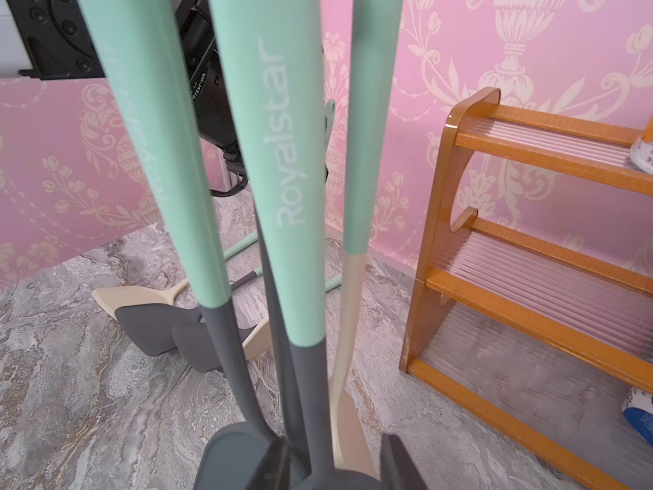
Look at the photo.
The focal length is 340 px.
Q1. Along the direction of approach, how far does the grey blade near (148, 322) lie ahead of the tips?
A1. Roughly 31.1 cm ahead of the tips.

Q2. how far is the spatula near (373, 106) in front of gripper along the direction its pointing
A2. 4.3 cm ahead.

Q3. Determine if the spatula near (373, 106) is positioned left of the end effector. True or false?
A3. False.

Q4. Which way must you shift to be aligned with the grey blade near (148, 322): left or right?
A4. Left for the grey blade near (148, 322).

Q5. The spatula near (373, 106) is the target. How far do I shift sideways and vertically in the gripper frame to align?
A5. The in-plane displacement from the gripper axis to the spatula near (373, 106) amounts to 1.1 cm to the right and 8.2 cm up.

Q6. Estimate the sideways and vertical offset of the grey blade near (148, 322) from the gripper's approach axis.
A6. Move 25.2 cm to the left and 18.3 cm down.

